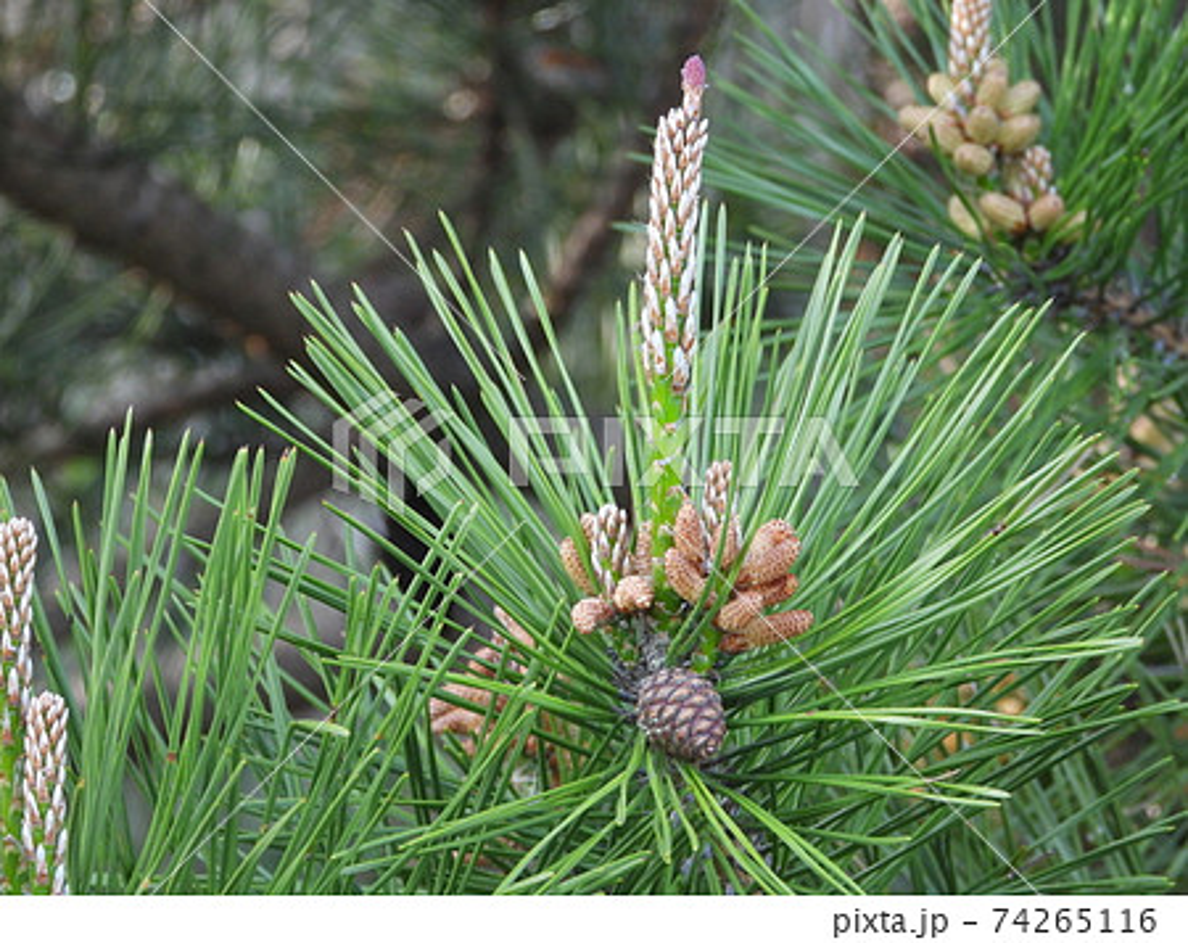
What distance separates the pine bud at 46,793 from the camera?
It's 46.7 centimeters away.
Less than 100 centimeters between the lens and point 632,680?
yep
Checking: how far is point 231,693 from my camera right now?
The depth is 49.5 centimeters.
